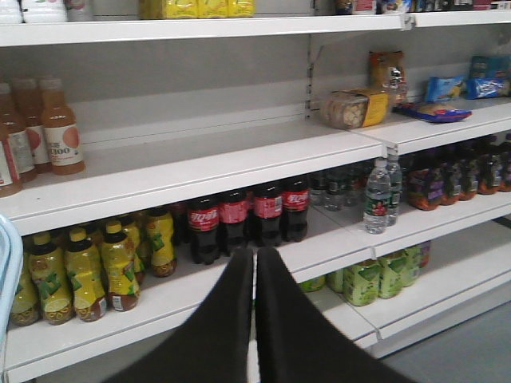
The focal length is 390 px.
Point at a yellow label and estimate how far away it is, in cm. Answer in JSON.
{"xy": [160, 227], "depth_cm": 93.1}
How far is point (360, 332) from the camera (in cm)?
113.7
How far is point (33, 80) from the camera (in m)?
0.816
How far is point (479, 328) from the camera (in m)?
1.375
